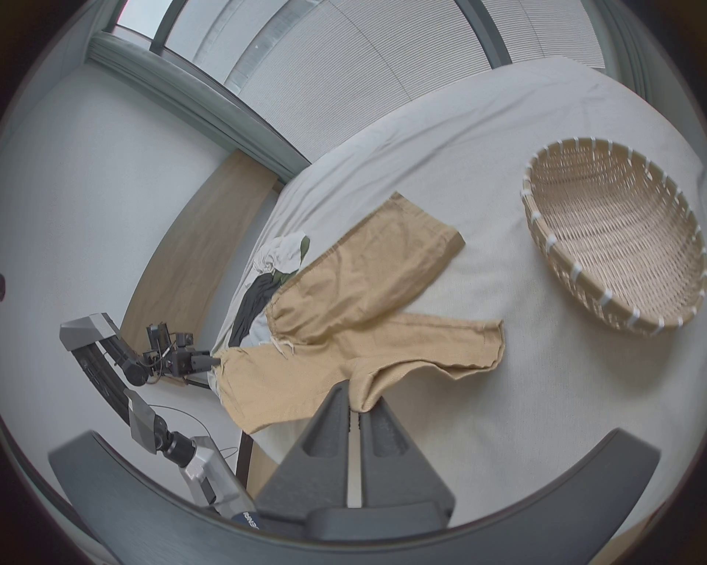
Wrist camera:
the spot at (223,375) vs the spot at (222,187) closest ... spot at (223,375)
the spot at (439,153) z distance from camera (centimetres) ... 39.1
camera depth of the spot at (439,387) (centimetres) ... 20.7
